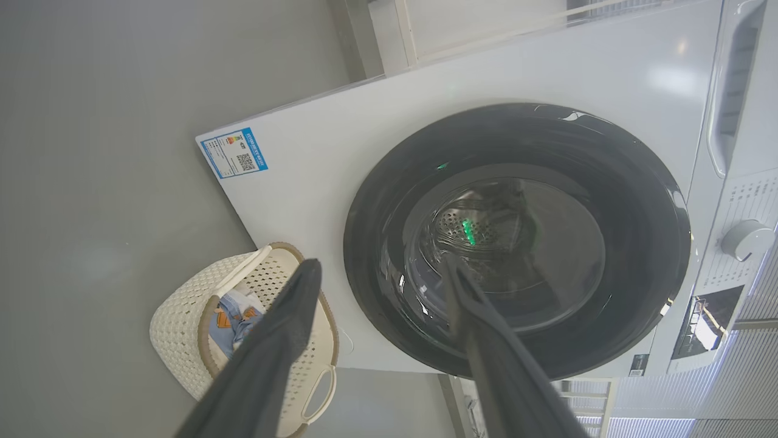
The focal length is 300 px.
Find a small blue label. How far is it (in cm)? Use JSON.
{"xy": [233, 152], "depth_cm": 46.3}
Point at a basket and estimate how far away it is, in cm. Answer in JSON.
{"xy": [185, 351], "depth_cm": 35.6}
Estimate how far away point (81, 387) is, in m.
0.319
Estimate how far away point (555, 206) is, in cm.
42.8
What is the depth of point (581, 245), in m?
0.437
